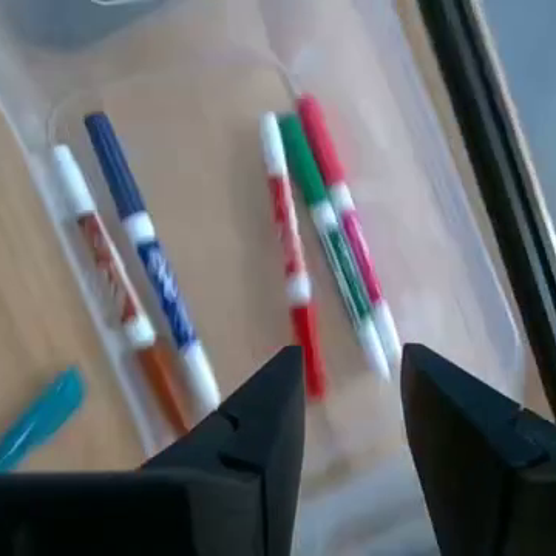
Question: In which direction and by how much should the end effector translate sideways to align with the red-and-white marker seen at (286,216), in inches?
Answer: Just about 0.8 in to the left.

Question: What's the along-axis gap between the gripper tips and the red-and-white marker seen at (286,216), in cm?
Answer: 13.5 cm ahead.

